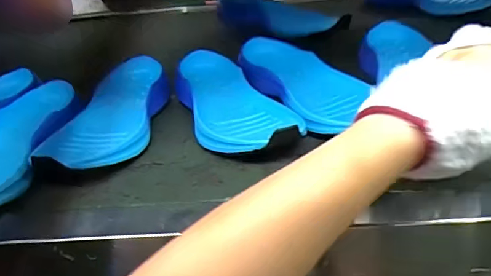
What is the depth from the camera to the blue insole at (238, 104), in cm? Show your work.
Edges: (196, 50), (302, 136)
Physical size across the view ≈ 15.5 cm
Size in the image = √((302 − 196)² + (136 − 50)²) = 136 px
Focal length ≈ 440 px
Depth = focal length × physical size / size in the image = 440 × 15.5 / 136 = 50.1 cm
